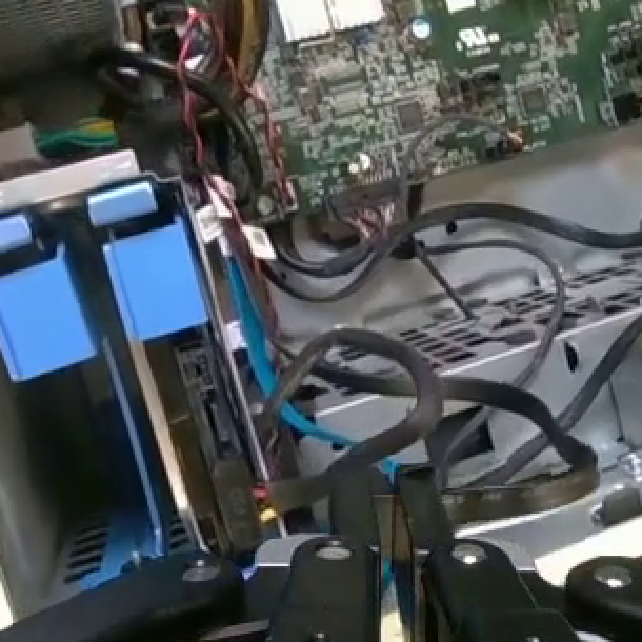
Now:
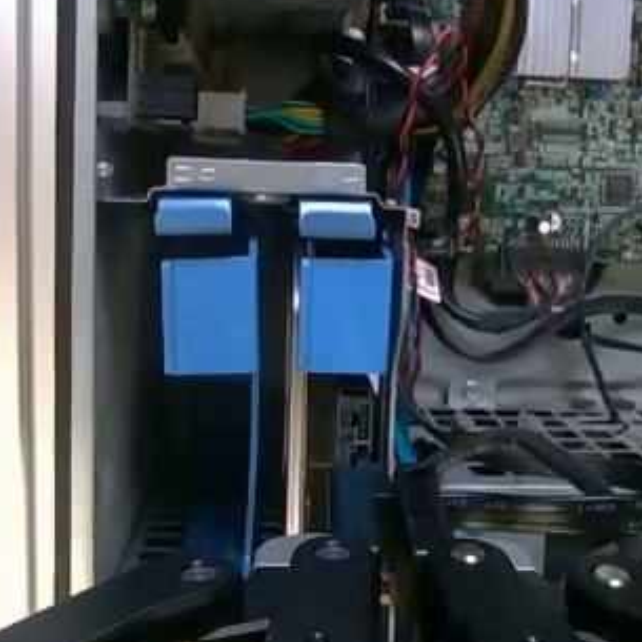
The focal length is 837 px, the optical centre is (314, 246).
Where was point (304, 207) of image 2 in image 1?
[91, 200]
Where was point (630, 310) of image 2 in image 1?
[456, 218]
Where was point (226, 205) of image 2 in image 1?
[21, 219]
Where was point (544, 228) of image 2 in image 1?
[354, 169]
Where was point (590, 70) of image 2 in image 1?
[351, 19]
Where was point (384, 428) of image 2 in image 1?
[225, 369]
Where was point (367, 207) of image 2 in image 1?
[145, 185]
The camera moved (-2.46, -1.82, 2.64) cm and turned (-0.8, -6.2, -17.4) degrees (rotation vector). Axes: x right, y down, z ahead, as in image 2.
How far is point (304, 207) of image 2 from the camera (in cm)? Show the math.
In image 1: (91, 200)
Lens distortion: small
Without the rotation = (91, 200) rotated by (0.8, 6.2, 17.4) degrees = (209, 140)
Disparity in x = 209 - 304 = -95 px
Pixels from centre = 209 - 314 = -105 px
Depth = (focal length · move right - pixels from centre · move ahead) / disparity = (837 · (-2.46) - (-105) · 2.64) / (-95) = (-2059.02 - (-277.2)) / (-95) = -1781.82 / (-95) = 18.8 cm
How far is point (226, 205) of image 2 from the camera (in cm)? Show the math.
In image 1: (21, 219)
Lens distortion: small
Without the rotation = (21, 219) rotated by (0.8, 6.2, 17.4) degrees = (140, 138)
Disparity in x = 140 - 226 = -86 px
Pixels from centre = 140 - 314 = -174 px
Depth = (focal length · move right - pixels from centre · move ahead) / disparity = (837 · (-2.46) - (-174) · 2.64) / (-86) = (-2059.02 - (-459.36)) / (-86) = -1599.66 / (-86) = 18.6 cm
